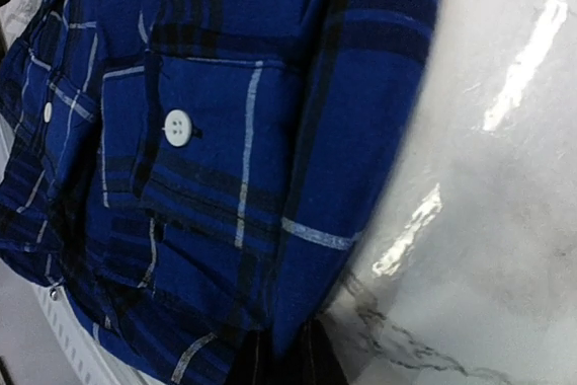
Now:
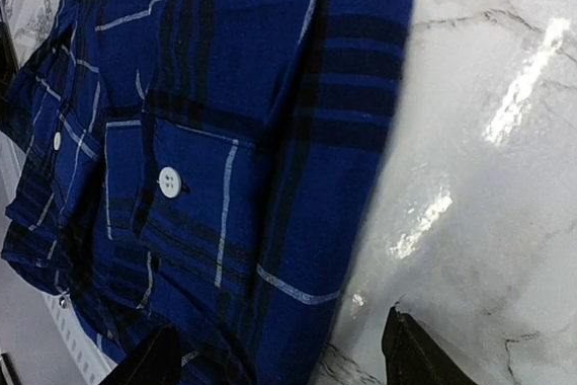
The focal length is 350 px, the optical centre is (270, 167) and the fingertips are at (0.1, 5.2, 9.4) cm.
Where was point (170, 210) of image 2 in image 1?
[178, 160]
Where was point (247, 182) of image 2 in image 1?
[276, 107]
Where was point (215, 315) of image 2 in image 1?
[235, 288]
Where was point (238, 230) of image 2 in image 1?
[265, 169]
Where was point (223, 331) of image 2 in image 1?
[247, 307]
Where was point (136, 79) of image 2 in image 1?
[139, 22]
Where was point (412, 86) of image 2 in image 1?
[451, 4]
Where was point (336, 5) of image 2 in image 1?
out of view
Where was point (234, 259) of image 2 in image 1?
[260, 207]
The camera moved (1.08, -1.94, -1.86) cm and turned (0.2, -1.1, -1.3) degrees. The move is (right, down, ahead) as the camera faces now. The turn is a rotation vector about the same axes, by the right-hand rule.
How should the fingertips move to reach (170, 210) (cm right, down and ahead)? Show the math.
Match in image 1: (178, 160)
Lens distortion: small
Corrected for the turn = (178, 160) rotated by (-0.2, 1.1, 1.3) degrees = (185, 159)
Parallax in y = 159 - 210 = -51 px
Pixels from centre = 159 - 167 = -8 px
Depth = (focal length * move down - pixels from centre * move ahead) / parallax = (350 * (-1.94) - (-8) * (-1.86)) / (-51) = (-679 - 14.88) / (-51) = -693.88 / (-51) = 13.6 cm
Right of the camera = (x - centre x) * depth / focal length = (170 - 270) * 13.6 / 350 = -3.9 cm
Down from the camera = (y - centre y) * depth / focal length = (210 - 167) * 13.6 / 350 = 1.7 cm
From the fingertips = (right, down, depth) - fingertips = (-3.9, 1.7, 13.6) - (0.1, 5.2, 9.4) = (-4.0, -3.5, 4.2) cm
Between the fingers? no
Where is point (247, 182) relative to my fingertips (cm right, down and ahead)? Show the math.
Match in image 1: (276, 107)
Lens distortion: small
Corrected for the turn = (276, 107) rotated by (-0.2, 1.1, 1.3) degrees = (284, 108)
Parallax in y = 108 - 182 = -74 px
Pixels from centre = 108 - 167 = -59 px
Depth = (focal length * move down - pixels from centre * move ahead) / parallax = (350 * (-1.94) - (-59) * (-1.86)) / (-74) = (-679 - 109.74) / (-74) = -788.74 / (-74) = 10.7 cm
Right of the camera = (x - centre x) * depth / focal length = (247 - 270) * 10.7 / 350 = -0.7 cm
Down from the camera = (y - centre y) * depth / focal length = (182 - 167) * 10.7 / 350 = 0.5 cm
From the fingertips = (right, down, depth) - fingertips = (-0.7, 0.5, 10.7) - (0.1, 5.2, 9.4) = (-0.8, -4.7, 1.3) cm
Between the fingers? no
